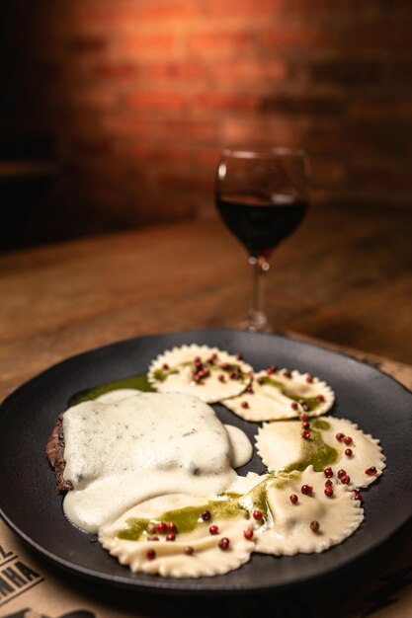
Input: Which is physically bigger? the wine glass stem seen at (x=258, y=294) or the wine glass seen at (x=261, y=207)
Output: It'd be the wine glass.
Input: Looking at the wine glass seen at (x=261, y=207), how wide is it? No need to be exact.
Output: Close to 8 cm.
Input: depth from camera for the wine glass stem seen at (x=258, y=294)
No need to be exact.
Output: Depth: 99 cm.
Input: Where along the depth axis is the ravioli seen at (x=182, y=541), counting from the camera? No need to be exact.
Output: I'd say 59 cm.
Input: narrower than 3 cm, the wine glass stem seen at (x=258, y=294)?
Output: Yes
